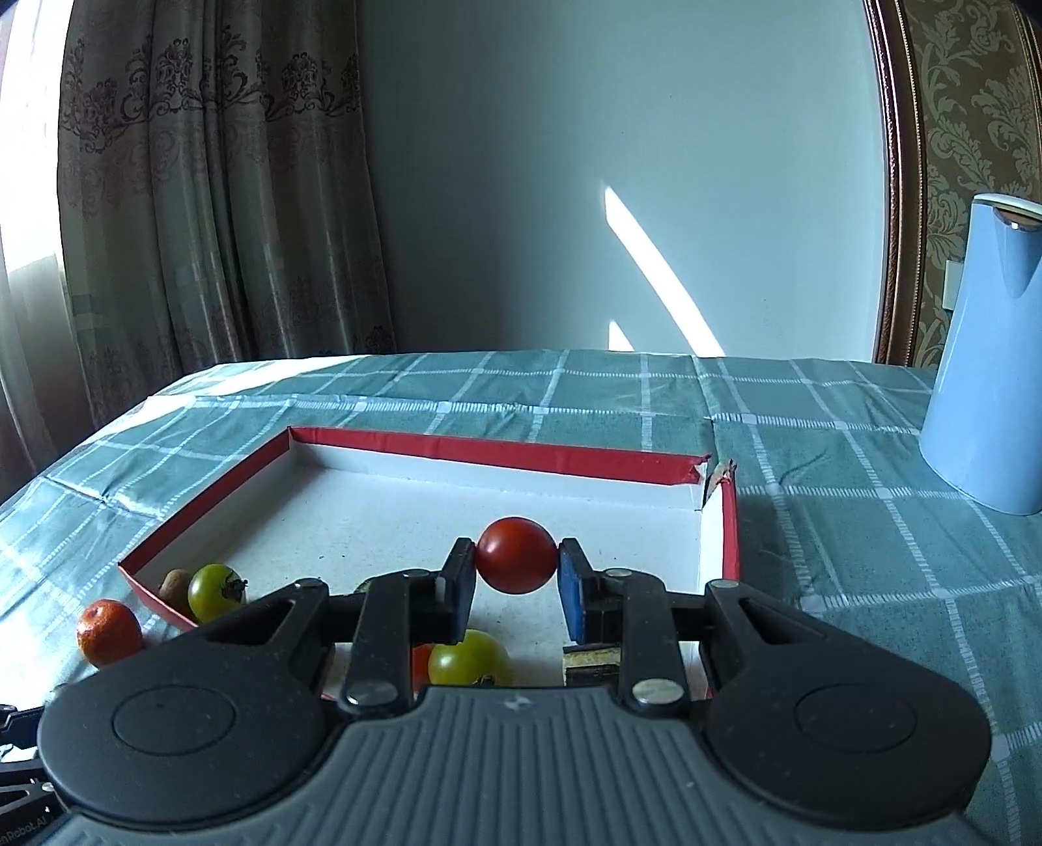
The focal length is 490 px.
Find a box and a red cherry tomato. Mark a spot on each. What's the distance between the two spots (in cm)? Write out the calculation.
Box: pixel (338, 506), depth ~ 31.6 cm
Red cherry tomato: pixel (515, 559), depth ~ 12.8 cm
Difference in the image plane ~ 12.2 cm
Depth difference = 31.6 - 12.8 = 18.8 cm
Distance = sqrt(difference in the image plane**2 + depth difference**2) = sqrt(12.2**2 + 18.8**2) = 22.4 cm
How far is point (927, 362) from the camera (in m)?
0.645
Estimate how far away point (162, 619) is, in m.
0.218
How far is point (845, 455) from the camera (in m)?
0.319
